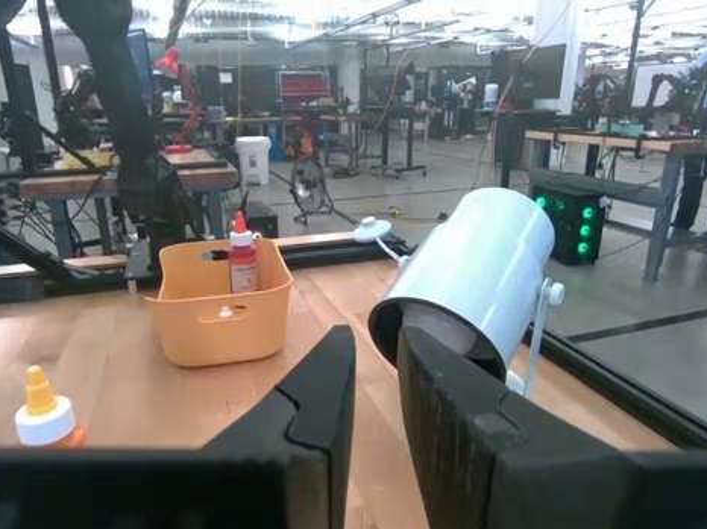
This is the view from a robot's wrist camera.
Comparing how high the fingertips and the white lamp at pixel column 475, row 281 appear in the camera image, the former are lower.
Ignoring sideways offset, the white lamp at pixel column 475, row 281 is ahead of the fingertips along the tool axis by 22.5 cm.
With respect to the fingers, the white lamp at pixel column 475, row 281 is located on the right.
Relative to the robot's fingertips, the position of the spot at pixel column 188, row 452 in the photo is lower.
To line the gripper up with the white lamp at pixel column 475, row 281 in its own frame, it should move 8.8 cm to the right and 7.2 cm down.
